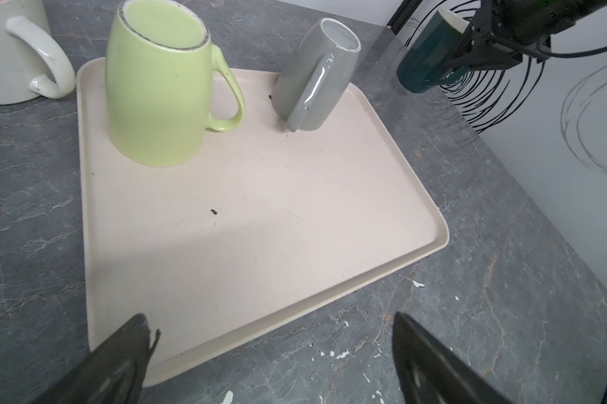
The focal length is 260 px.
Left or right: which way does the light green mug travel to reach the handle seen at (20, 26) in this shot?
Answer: left
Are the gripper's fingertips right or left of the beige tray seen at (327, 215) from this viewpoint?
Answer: left
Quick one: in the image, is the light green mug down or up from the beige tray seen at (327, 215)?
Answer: up
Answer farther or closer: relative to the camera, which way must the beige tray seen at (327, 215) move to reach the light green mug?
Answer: closer
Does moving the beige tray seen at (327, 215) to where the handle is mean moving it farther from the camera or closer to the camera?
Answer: closer
